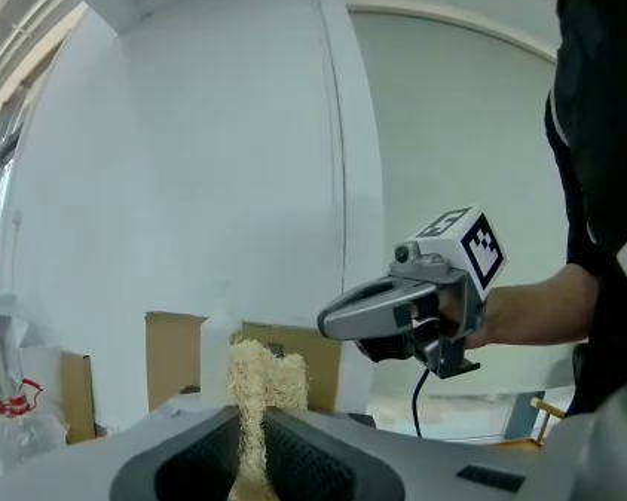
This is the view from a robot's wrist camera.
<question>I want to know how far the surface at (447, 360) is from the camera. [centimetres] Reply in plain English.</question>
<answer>The range from the camera to the surface at (447, 360) is 20.0 centimetres.</answer>
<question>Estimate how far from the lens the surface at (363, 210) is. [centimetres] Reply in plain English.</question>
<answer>From the lens, the surface at (363, 210) is about 60.7 centimetres away.</answer>
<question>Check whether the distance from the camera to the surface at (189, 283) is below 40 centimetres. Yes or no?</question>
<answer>No.</answer>
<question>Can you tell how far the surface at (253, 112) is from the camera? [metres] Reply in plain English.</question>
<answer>In camera coordinates, the surface at (253, 112) has a depth of 0.685 metres.</answer>
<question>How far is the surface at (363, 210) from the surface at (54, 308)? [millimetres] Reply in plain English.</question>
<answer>Measured point to point, the surface at (363, 210) and the surface at (54, 308) are 1364 millimetres apart.</answer>
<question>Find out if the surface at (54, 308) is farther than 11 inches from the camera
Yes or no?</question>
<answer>Yes.</answer>
